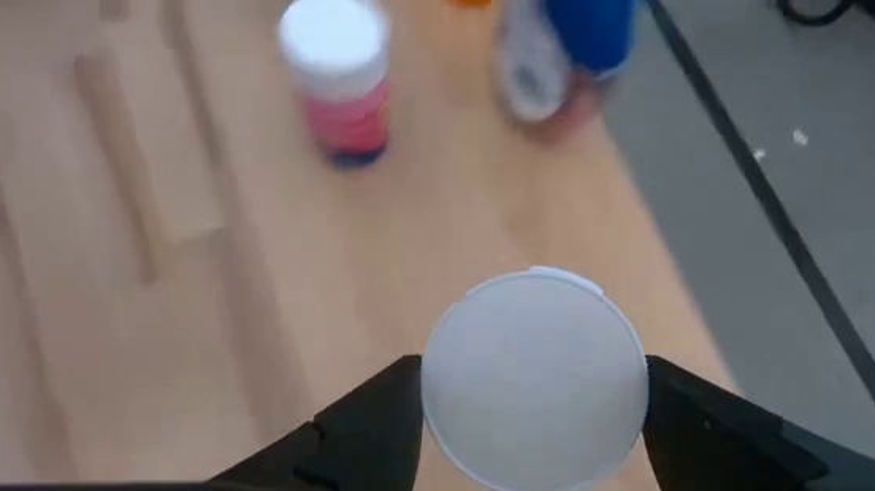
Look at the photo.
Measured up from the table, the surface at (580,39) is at 7.4 cm.
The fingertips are 13.6 cm off the table.
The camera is 24.3 cm above the table.
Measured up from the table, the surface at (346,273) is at 0.0 cm.
